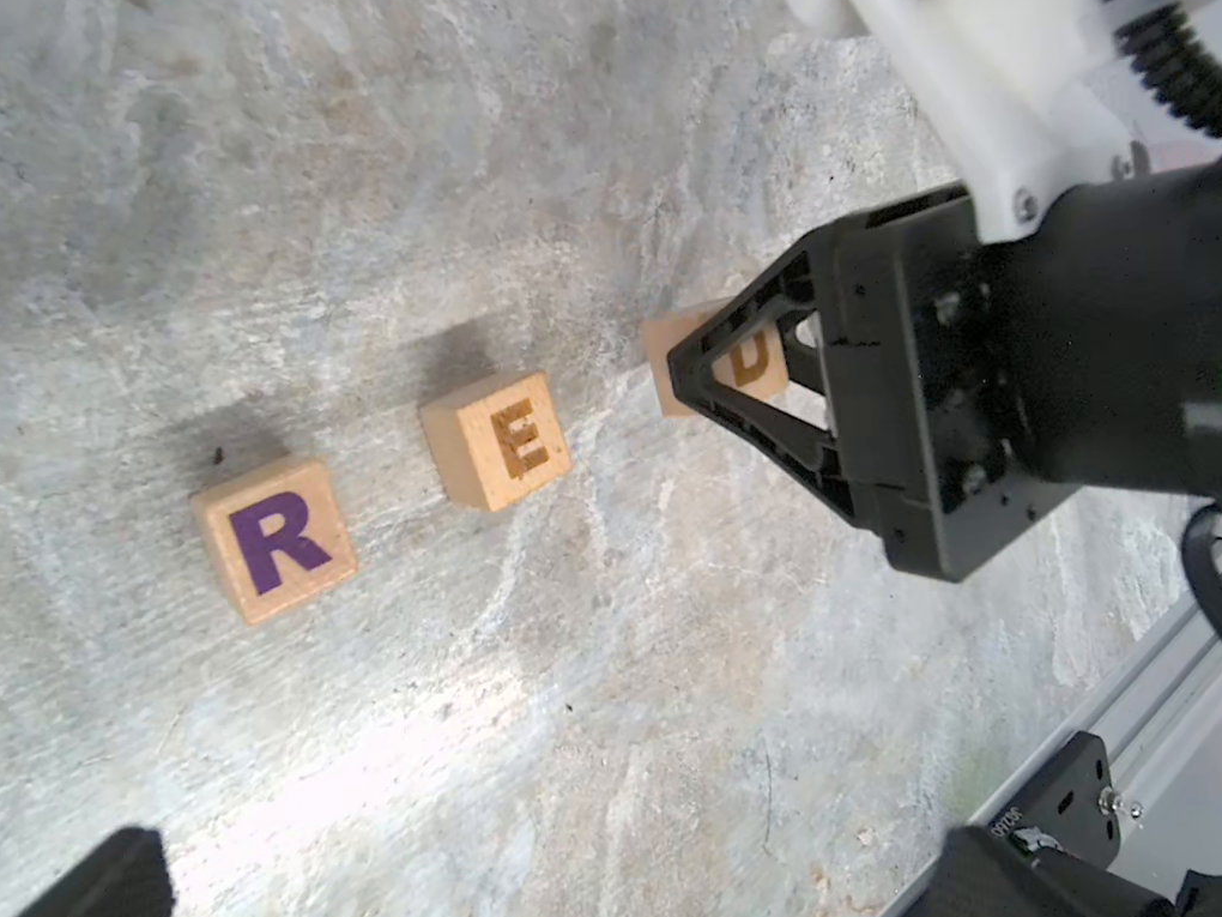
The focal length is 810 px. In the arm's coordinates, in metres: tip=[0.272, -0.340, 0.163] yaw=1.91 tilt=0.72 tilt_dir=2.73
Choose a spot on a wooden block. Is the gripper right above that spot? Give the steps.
Wooden block: at (273, 525)
Going straight down, the gripper lands at: (277, 616)
Gap right in the picture ≈ -0.007 m
Gap up in the picture ≈ 0.027 m
Picture right, in the arm's axes = (cos(yaw), sin(yaw)) = (cos(1.91), sin(1.91)) = (-0.333, 0.943)
Picture up, in the arm's axes = (-sin(yaw), cos(yaw)) = (-0.943, -0.333)
Move = gap right · picture right + gap up · picture up = -0.007 · (-0.333, 0.943) + 0.027 · (-0.943, -0.333) = (-0.023, -0.016) m
Target = tip + move = (0.272, -0.340) + (-0.023, -0.016) = (0.249, -0.356) m
Distance to move = √((-0.023)² + (-0.016)²) = 0.028 m
Lined up (within 0.02 m)? 0.028 ≥ 0.02, so no
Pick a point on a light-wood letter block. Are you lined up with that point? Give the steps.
Light-wood letter block: at (496, 440)
Going straight down, the gripper lands at: (277, 616)
Gap right in the picture ≈ 0.052 m
Gap up in the picture ≈ 0.045 m
Picture right, in the arm's axes = (cos(yaw), sin(yaw)) = (cos(1.91), sin(1.91)) = (-0.333, 0.943)
Picture up, in the arm's axes = (-sin(yaw), cos(yaw)) = (-0.943, -0.333)
Move = gap right · picture right + gap up · picture up = 0.052 · (-0.333, 0.943) + 0.045 · (-0.943, -0.333) = (-0.060, 0.034) m
Target = tip + move = (0.272, -0.340) + (-0.060, 0.034) = (0.212, -0.306) m
Distance to move = √((-0.060)² + 0.034²) = 0.069 m
Lined up (within 0.02 m)? 0.069 ≥ 0.02, so no
